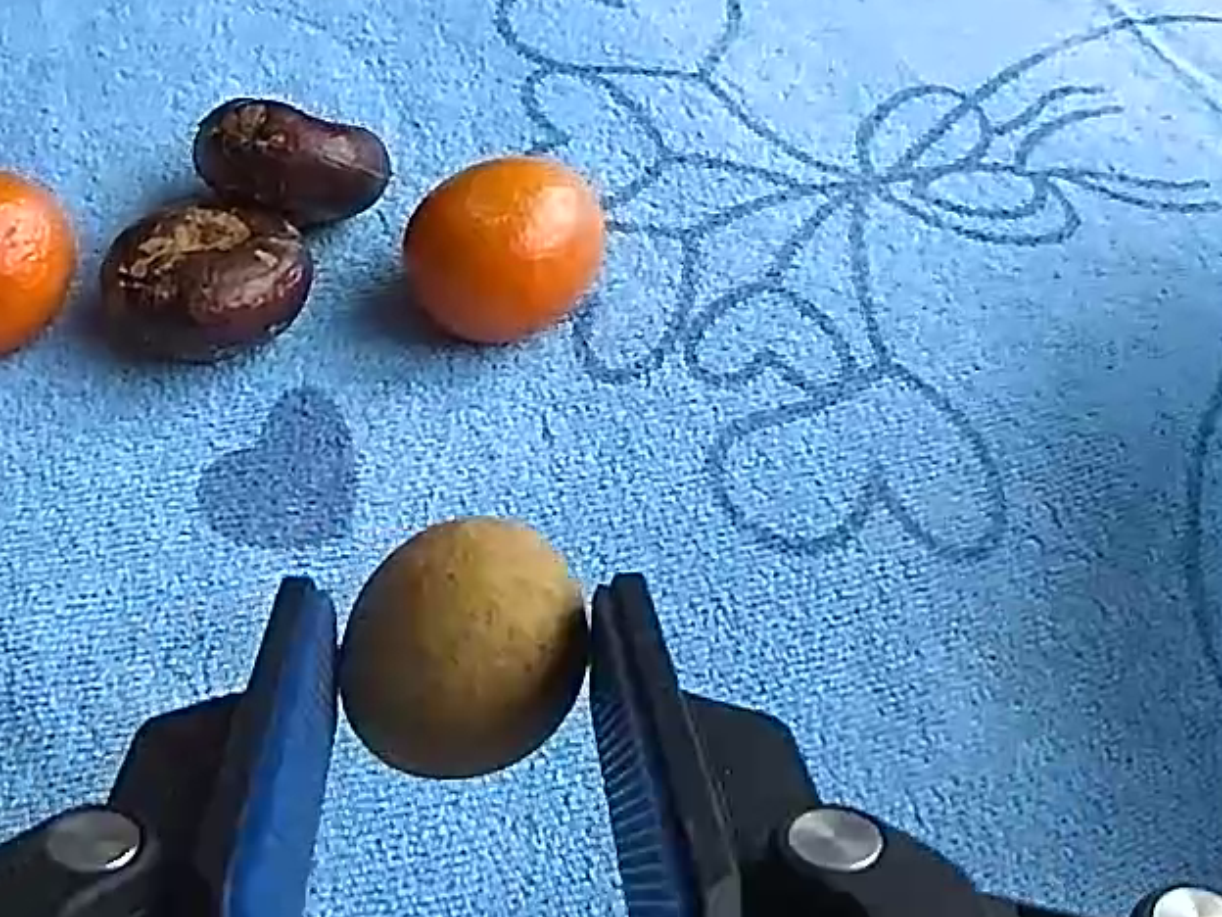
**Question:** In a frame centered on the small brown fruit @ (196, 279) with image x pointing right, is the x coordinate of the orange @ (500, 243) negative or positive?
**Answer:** Positive

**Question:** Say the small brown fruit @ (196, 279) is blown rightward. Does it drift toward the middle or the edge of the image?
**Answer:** The middle

